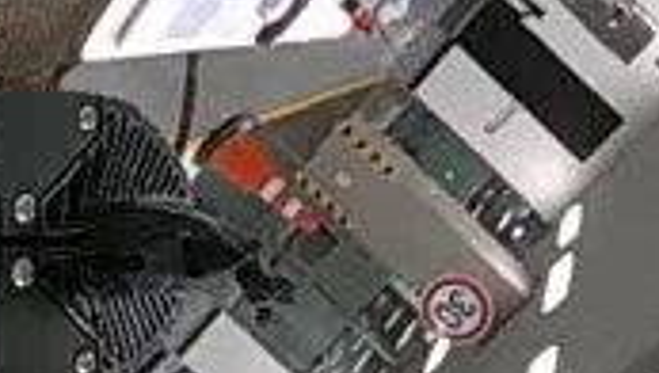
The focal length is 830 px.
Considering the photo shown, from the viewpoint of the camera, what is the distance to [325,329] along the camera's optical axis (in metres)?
10.680

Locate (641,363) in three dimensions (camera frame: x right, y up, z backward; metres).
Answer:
(1.707, -0.970, -4.286)

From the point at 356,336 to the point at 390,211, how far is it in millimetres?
3331

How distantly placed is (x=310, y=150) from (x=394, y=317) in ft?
11.349

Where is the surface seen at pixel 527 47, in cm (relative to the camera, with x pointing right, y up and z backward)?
(221.9, 155.6, -911.8)

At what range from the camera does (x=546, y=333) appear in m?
6.342

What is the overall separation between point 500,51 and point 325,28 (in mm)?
7566

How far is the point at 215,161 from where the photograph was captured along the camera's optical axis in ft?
16.552

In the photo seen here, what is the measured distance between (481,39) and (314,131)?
2704 millimetres

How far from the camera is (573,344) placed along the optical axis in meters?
5.517

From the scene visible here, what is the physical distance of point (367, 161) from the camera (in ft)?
25.416

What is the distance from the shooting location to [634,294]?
5.219 meters

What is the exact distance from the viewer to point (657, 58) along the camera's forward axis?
344.08 inches

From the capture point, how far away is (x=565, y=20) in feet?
29.336

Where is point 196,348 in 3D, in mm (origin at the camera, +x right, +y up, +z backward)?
(-1587, -1979, -10227)

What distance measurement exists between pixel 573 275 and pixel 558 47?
314.6cm

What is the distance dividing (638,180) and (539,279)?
1375 millimetres

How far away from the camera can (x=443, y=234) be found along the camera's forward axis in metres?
7.683
